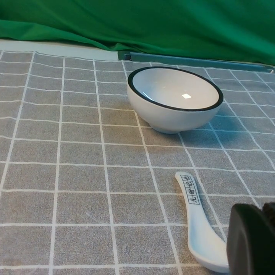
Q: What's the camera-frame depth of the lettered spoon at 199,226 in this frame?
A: 11.6 inches
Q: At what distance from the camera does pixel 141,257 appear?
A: 10.5 inches
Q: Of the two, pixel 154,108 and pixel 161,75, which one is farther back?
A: Pixel 161,75
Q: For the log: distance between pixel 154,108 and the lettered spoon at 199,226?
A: 5.3 inches
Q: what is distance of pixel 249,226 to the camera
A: 3.9 inches
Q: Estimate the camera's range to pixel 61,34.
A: 23.3 inches
